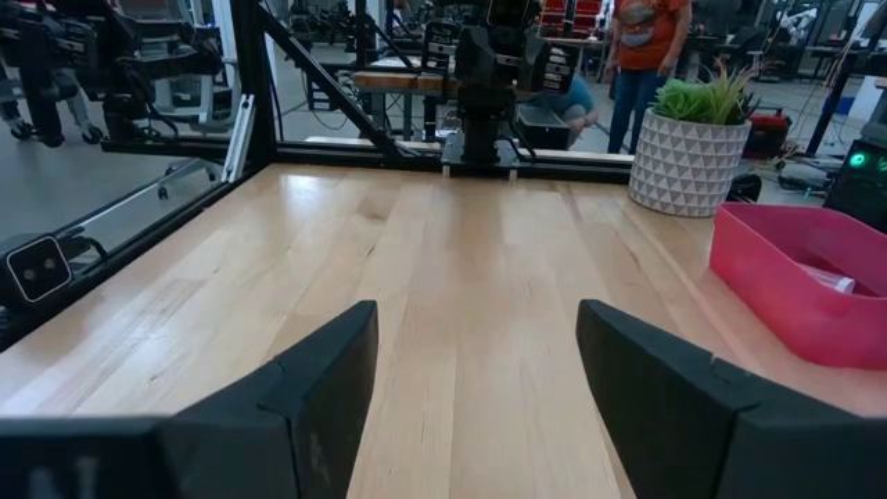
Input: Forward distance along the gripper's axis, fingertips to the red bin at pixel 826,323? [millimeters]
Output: About 196 millimeters.
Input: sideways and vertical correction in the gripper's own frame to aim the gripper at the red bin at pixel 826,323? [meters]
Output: 0.275 meters to the right; 0.112 meters down.
